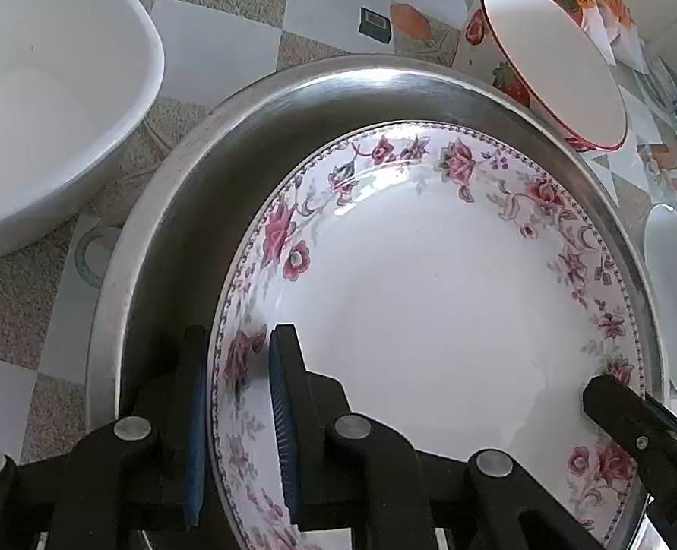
distance camera to the spot at pixel (190, 199)	11.4 cm
depth reading for the spot at pixel (476, 286)	17.5 cm
the spot at pixel (291, 4) camera distance	22.0 cm
the spot at pixel (405, 83) distance from lens	15.8 cm
